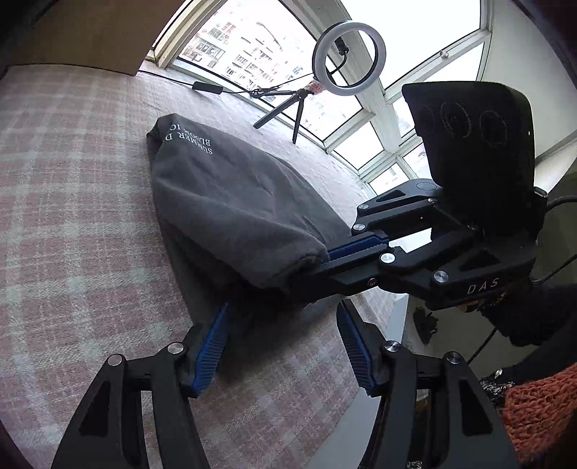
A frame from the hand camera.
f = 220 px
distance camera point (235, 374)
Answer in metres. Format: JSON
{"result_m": 0.143}
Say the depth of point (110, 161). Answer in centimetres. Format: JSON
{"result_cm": 15.4}
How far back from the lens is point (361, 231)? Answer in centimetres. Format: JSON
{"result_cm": 12.4}
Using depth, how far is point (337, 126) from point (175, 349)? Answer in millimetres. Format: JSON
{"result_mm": 1121}
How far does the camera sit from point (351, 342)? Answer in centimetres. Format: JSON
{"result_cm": 8.9}
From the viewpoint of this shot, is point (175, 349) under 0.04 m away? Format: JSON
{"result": false}
